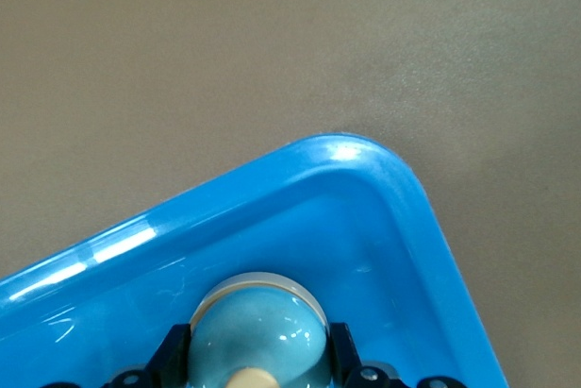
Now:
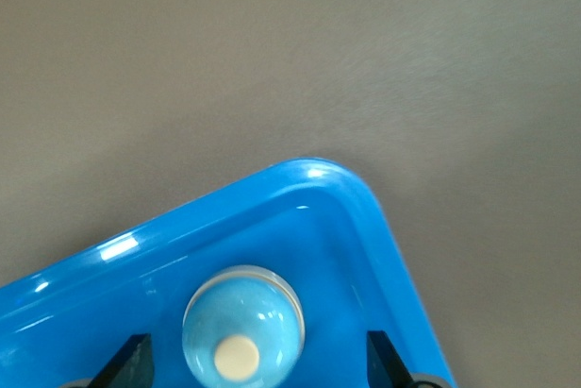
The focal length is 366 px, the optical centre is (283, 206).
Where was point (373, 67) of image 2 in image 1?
[413, 24]
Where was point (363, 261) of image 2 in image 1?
[404, 261]
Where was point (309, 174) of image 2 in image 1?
[336, 153]
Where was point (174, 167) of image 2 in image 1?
[173, 150]
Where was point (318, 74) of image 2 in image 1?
[344, 34]
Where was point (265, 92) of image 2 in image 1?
[281, 57]
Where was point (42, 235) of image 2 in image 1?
[25, 231]
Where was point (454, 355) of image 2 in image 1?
[512, 374]
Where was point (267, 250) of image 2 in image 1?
[285, 248]
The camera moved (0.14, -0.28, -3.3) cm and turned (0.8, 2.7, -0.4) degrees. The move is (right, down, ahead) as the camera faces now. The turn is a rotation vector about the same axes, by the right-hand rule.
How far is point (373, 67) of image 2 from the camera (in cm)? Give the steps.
In image 1: (413, 24)
Lens distortion: small
Corrected for the turn = (413, 24) rotated by (-0.8, -2.7, 0.4) degrees = (394, 34)
Shift in y = 34 − 67 = -33 px
Pixels from centre = 34 − 206 = -172 px
Depth = (focal length × move down − pixels from centre × move ahead) ÷ shift = (366 × (-0.28) − (-172) × (-3.3)) ÷ (-33) = (-102.48 − 567.6) ÷ (-33) = -670.08 ÷ (-33) = 20.3 cm
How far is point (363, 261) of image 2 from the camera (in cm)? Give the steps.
In image 1: (404, 261)
Lens distortion: small
Corrected for the turn = (404, 261) rotated by (-0.8, -2.7, 0.4) degrees = (385, 266)
Shift in x = 385 − 363 = 22 px
Pixels from centre = 385 − 283 = 102 px
Depth = (focal length × move right − pixels from centre × move ahead) ÷ shift = (366 × 0.14 − 102 × (-3.3)) ÷ 22 = (51.24 − (-336.6)) ÷ 22 = 387.84 ÷ 22 = 17.6 cm
